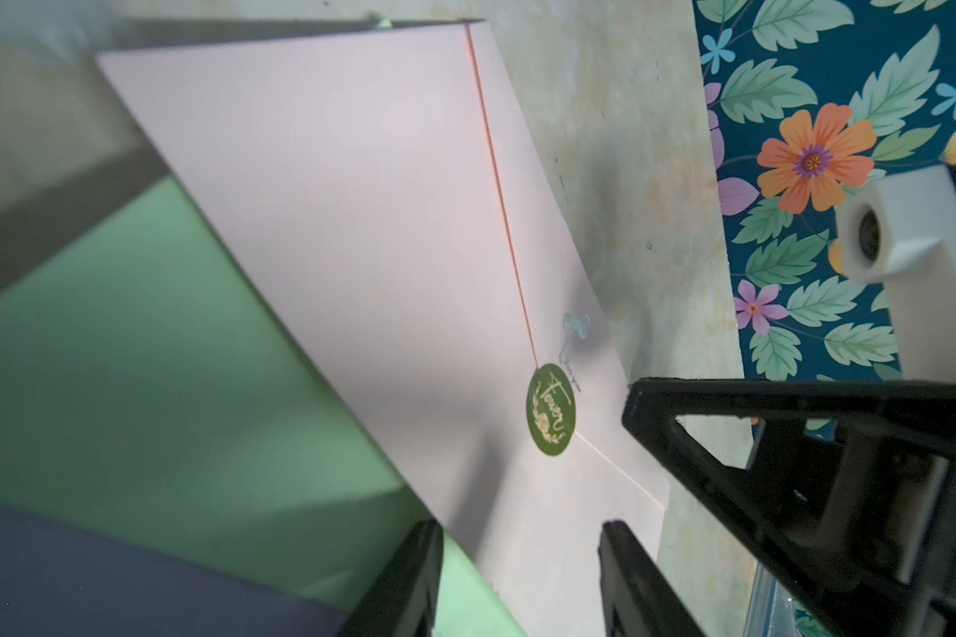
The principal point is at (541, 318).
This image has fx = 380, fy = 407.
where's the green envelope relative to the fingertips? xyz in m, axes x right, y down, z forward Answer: (-0.063, -0.044, -0.033)
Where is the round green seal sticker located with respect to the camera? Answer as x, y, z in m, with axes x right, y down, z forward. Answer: (0.009, 0.031, 0.145)
